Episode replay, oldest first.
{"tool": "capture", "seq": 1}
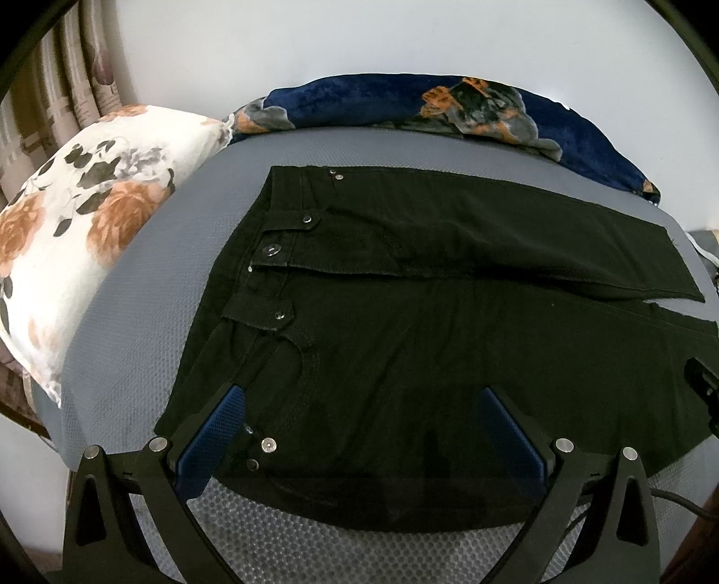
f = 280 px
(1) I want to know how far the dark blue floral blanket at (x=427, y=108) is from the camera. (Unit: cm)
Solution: The range from the camera to the dark blue floral blanket at (x=427, y=108) is 39cm.
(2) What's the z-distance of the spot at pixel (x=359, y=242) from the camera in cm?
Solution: Relative to the camera, the spot at pixel (x=359, y=242) sits at a depth of 25cm.
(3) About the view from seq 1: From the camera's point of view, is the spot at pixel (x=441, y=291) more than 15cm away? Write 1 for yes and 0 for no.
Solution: 1
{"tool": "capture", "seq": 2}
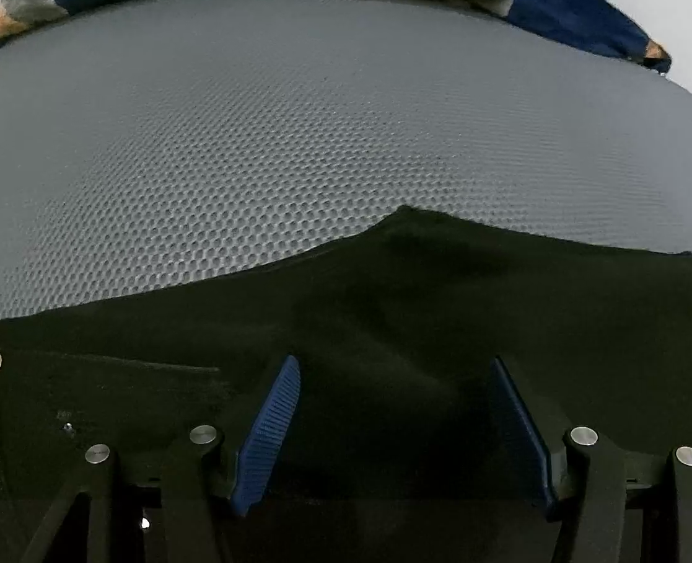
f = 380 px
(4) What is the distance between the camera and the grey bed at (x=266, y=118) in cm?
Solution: Along the camera's viewing axis, the grey bed at (x=266, y=118) is 22cm out.
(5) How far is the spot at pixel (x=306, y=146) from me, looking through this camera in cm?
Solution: From the viewpoint of this photo, the spot at pixel (x=306, y=146) is 21cm away.
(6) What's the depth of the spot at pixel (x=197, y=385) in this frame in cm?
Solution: The spot at pixel (x=197, y=385) has a depth from the camera of 13cm.
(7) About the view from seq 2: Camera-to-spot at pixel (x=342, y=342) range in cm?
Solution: The spot at pixel (x=342, y=342) has a depth from the camera of 15cm.
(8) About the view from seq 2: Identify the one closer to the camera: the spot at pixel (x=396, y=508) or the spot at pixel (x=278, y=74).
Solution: The spot at pixel (x=396, y=508) and the spot at pixel (x=278, y=74) differ in depth, and the closer of them is the spot at pixel (x=396, y=508).
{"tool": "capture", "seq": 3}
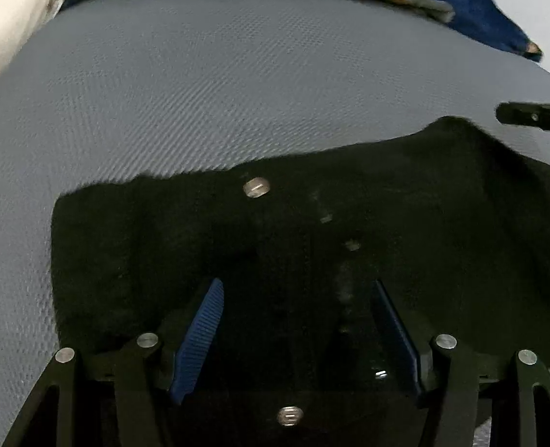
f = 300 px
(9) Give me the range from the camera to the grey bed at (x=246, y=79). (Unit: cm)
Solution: The grey bed at (x=246, y=79) appears at a camera distance of 24cm.
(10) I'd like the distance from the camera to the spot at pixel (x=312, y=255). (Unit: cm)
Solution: Relative to the camera, the spot at pixel (x=312, y=255) sits at a depth of 15cm.
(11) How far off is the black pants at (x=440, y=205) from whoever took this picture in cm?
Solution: From where the picture was taken, the black pants at (x=440, y=205) are about 18cm away.
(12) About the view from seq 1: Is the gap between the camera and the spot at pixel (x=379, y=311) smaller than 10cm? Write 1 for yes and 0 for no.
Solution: 0
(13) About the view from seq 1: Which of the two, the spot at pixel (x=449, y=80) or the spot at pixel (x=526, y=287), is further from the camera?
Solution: Of the spot at pixel (x=449, y=80) and the spot at pixel (x=526, y=287), the one farther from the camera is the spot at pixel (x=449, y=80).
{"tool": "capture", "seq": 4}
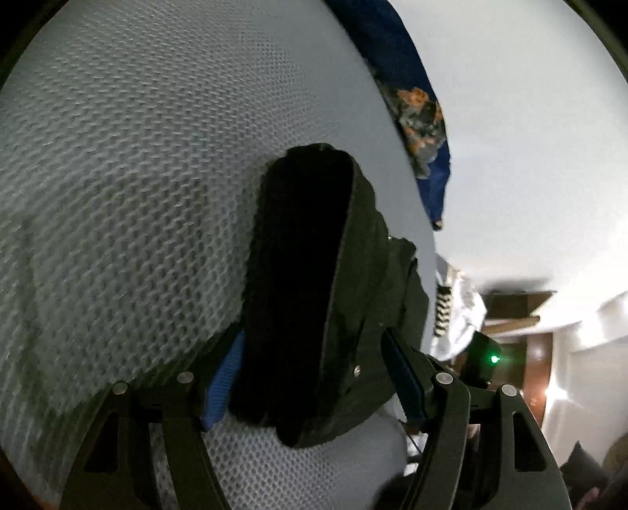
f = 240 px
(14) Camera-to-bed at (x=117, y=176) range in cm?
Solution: In this image, the depth of the bed at (x=117, y=176) is roughly 7cm.
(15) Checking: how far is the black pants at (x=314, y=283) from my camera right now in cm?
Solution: From the viewpoint of this photo, the black pants at (x=314, y=283) are 11cm away.
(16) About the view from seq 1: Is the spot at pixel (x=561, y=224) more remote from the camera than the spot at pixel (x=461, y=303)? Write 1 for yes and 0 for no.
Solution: 1
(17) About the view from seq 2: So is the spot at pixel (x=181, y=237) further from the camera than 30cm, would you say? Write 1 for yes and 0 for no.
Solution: 0
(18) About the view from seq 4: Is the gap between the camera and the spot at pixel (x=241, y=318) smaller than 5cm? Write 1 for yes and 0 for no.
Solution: 0
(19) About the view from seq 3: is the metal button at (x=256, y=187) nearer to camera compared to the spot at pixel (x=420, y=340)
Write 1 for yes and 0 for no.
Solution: 0
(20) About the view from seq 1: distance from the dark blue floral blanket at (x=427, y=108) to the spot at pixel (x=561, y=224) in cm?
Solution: Straight-line distance, the dark blue floral blanket at (x=427, y=108) to the spot at pixel (x=561, y=224): 30cm.
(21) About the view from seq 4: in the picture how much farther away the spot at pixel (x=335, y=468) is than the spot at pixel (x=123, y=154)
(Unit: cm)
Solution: The extra depth of the spot at pixel (x=335, y=468) over the spot at pixel (x=123, y=154) is 12cm.
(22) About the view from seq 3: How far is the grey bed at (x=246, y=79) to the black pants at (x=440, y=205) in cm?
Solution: Straight-line distance, the grey bed at (x=246, y=79) to the black pants at (x=440, y=205): 19cm.
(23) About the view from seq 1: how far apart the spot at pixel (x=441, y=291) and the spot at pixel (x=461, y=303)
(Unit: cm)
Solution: The estimated distance from the spot at pixel (x=461, y=303) to the spot at pixel (x=441, y=291) is 2cm.
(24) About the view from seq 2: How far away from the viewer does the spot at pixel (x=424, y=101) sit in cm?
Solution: The camera is separated from the spot at pixel (x=424, y=101) by 25cm.
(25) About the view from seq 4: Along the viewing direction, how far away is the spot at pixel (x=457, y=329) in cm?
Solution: As far as I can tell, the spot at pixel (x=457, y=329) is 132cm from the camera.
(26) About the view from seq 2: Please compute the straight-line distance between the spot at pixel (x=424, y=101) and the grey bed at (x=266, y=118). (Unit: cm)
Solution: The Euclidean distance from the spot at pixel (x=424, y=101) to the grey bed at (x=266, y=118) measures 11cm.
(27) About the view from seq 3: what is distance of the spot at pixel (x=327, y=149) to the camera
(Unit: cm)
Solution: The spot at pixel (x=327, y=149) is at a depth of 22cm.
